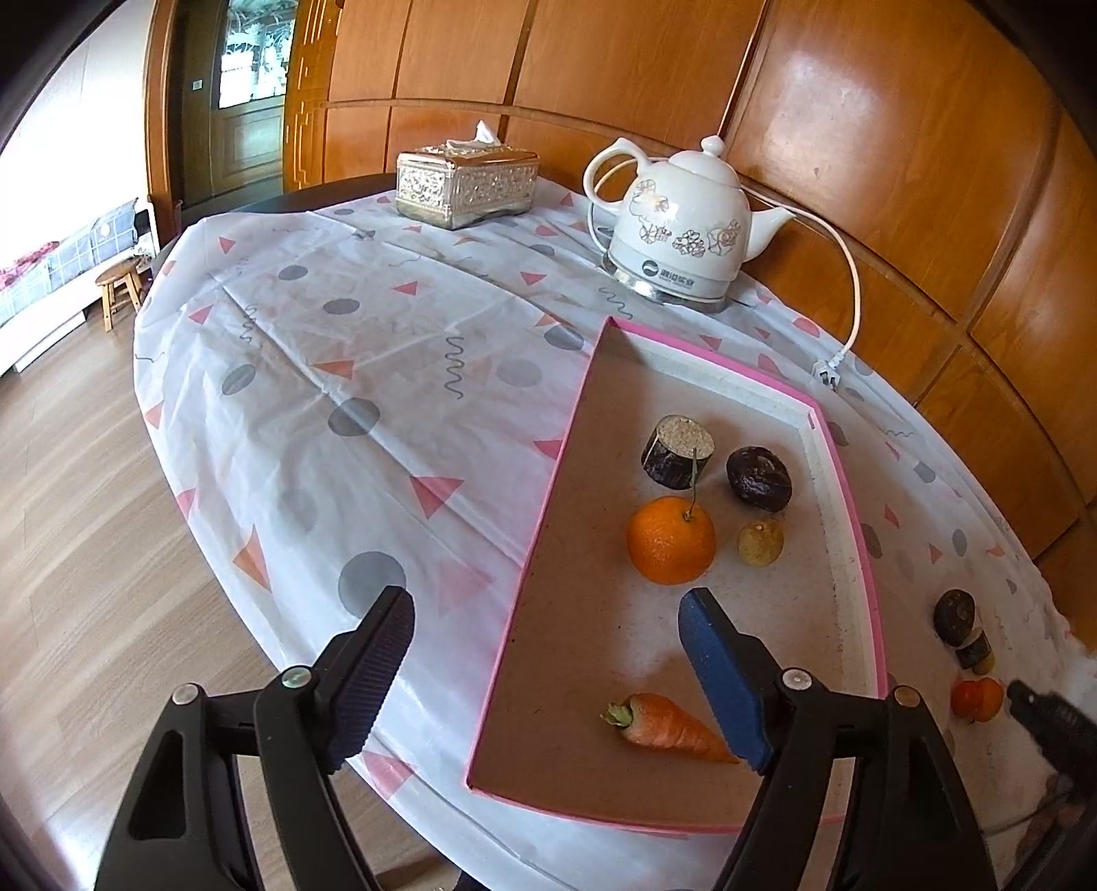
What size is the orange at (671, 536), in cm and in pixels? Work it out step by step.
Real span ≈ 3.8 cm
Edge pixels: (671, 496), (671, 584)
Span in pixels = 584 - 496 = 88 px
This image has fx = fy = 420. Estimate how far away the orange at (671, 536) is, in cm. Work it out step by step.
Depth = focal length × real span / span in pixels = 420 × 3.8 / 88 = 18.1 cm
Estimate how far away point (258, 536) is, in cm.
17.8
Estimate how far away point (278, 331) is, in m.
0.257
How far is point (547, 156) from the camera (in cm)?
54.6
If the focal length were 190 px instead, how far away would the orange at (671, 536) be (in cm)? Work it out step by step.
Depth = focal length × real span / span in pixels = 190 × 3.8 / 88 = 8.2 cm
